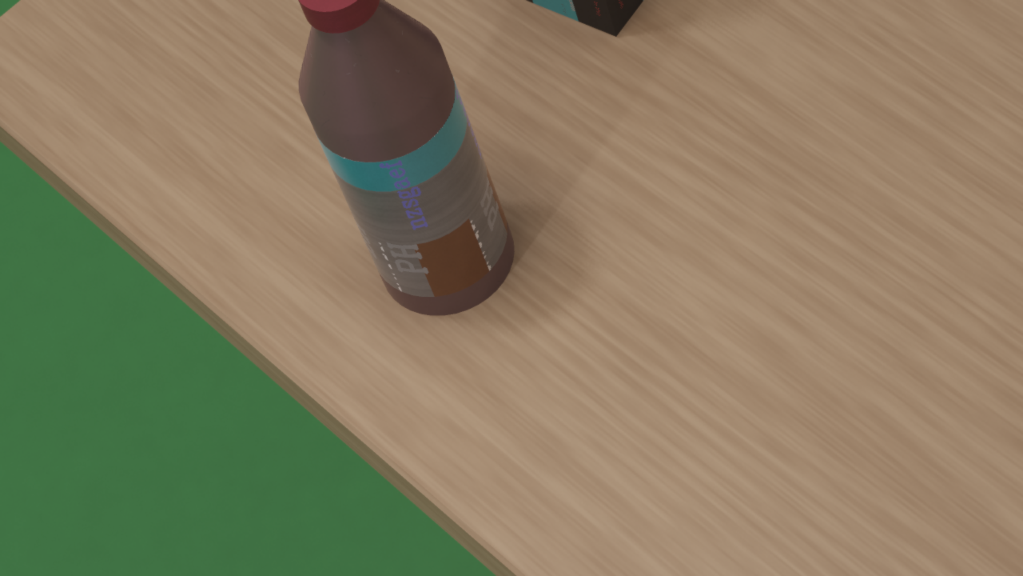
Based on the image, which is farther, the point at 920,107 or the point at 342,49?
the point at 920,107

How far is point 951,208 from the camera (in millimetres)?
1153

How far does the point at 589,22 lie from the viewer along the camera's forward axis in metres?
1.245

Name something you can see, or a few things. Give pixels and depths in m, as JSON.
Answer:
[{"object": "bottle", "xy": [404, 154], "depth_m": 1.085}]

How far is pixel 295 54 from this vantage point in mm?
1276

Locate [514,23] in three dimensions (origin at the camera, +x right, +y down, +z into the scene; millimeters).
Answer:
(1, -120, 1258)

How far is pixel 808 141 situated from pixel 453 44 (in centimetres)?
17.7

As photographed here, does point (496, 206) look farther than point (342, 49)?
Yes

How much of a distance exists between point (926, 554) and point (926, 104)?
0.712ft

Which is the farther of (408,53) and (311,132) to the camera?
(311,132)

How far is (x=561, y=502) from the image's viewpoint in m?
1.115

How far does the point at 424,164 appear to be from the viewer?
1.094m

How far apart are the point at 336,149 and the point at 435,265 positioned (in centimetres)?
8.2

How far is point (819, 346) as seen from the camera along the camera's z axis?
1.130 meters

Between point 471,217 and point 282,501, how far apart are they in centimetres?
115.7

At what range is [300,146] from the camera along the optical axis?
124.5 centimetres

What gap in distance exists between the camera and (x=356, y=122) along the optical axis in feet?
3.506

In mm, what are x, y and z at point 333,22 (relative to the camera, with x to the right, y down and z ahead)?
(-67, -100, 1038)
